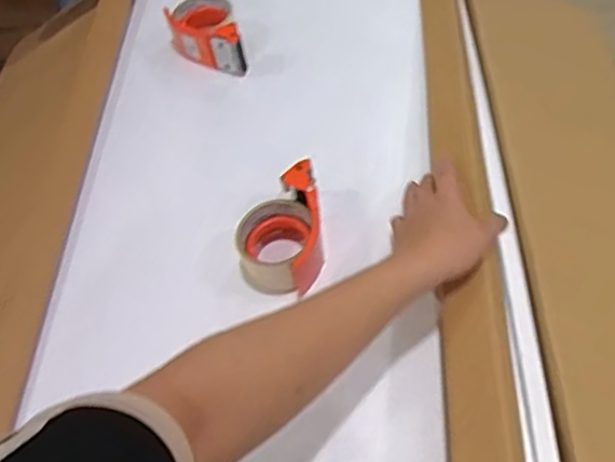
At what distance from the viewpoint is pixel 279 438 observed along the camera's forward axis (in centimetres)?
55.3

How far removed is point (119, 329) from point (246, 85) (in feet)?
1.262

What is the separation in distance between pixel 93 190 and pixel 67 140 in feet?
0.524

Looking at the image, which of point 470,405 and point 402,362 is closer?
point 470,405

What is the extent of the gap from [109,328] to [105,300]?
0.113 ft

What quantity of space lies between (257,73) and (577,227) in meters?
0.534

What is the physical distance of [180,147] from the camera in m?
0.781

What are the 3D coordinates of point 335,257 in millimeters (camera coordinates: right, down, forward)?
(30, 29, 669)

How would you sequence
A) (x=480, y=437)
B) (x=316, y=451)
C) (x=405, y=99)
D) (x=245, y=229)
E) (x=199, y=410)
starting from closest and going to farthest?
1. (x=199, y=410)
2. (x=480, y=437)
3. (x=316, y=451)
4. (x=245, y=229)
5. (x=405, y=99)

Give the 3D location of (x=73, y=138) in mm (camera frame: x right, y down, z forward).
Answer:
(-331, -131, 871)

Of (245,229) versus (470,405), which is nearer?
(470,405)

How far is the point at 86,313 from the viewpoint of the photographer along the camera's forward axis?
25.59 inches

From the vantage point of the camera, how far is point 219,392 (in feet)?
1.371

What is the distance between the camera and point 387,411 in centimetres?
57.3

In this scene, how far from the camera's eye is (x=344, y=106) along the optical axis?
81.7cm

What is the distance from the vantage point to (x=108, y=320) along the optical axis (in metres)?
0.647

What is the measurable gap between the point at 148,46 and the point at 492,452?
0.732 meters

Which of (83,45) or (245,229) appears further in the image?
(83,45)

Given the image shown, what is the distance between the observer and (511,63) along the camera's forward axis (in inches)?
36.48

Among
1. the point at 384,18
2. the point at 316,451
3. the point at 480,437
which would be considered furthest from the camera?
the point at 384,18

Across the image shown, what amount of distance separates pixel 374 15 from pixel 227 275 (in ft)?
1.634

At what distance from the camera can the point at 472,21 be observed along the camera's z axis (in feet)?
3.028

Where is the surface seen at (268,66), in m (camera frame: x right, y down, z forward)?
(-0.056, -0.234, 0.874)
